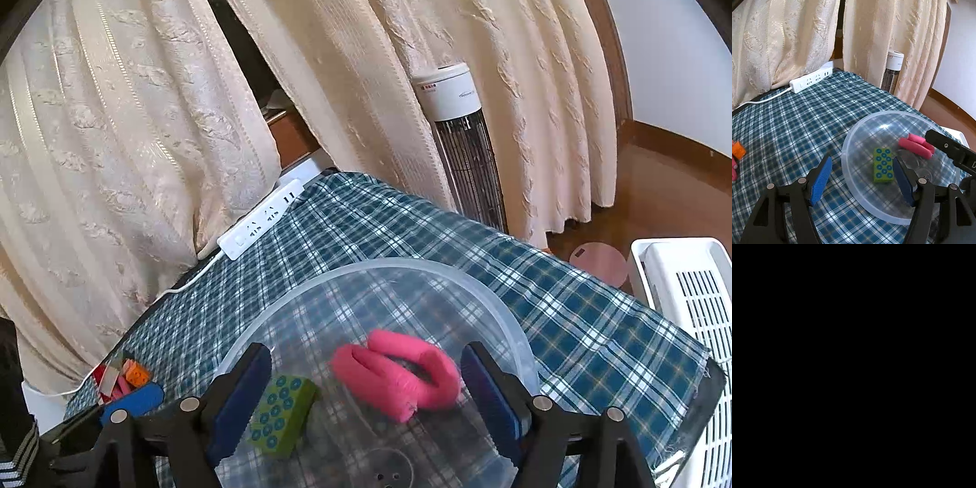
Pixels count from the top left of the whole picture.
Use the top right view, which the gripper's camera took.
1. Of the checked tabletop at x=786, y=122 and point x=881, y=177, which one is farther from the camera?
the checked tabletop at x=786, y=122
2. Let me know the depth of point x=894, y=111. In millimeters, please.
248 mm
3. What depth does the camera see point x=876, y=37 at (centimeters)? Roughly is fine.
40 cm
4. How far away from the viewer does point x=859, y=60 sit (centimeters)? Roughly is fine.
52 cm
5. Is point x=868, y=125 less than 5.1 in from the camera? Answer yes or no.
no
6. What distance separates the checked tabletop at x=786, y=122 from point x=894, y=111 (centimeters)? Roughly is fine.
26 cm
